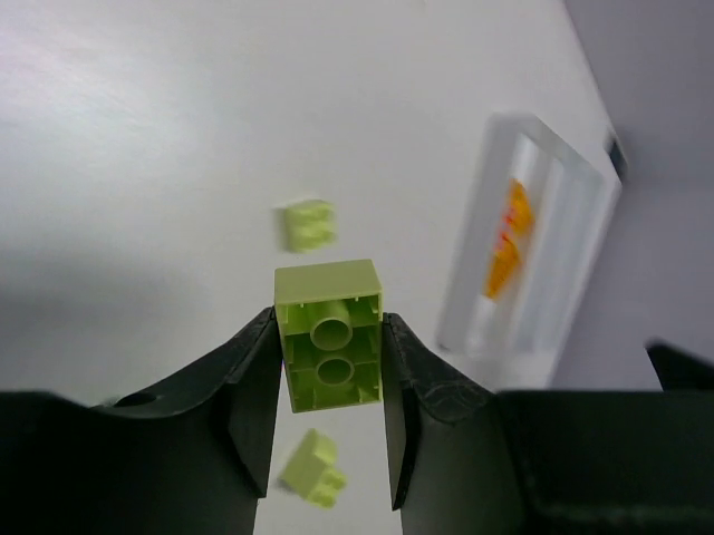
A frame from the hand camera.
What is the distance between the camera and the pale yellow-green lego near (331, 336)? 14 centimetres
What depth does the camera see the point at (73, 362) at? 24 centimetres
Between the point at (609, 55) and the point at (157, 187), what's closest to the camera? the point at (157, 187)
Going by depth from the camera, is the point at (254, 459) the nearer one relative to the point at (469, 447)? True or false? false
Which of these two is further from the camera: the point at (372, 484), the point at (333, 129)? the point at (372, 484)
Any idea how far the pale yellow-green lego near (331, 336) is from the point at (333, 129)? 23 centimetres
